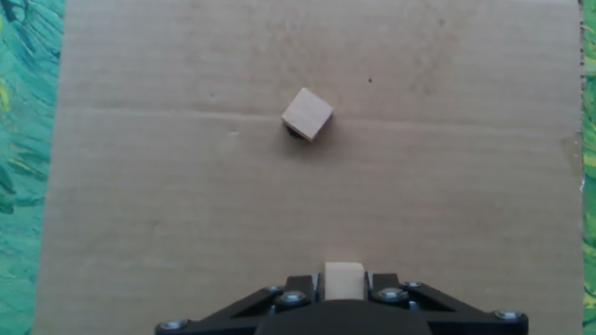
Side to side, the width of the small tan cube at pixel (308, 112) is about 1.9 centimetres.
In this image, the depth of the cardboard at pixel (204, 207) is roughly 26.9 centimetres.
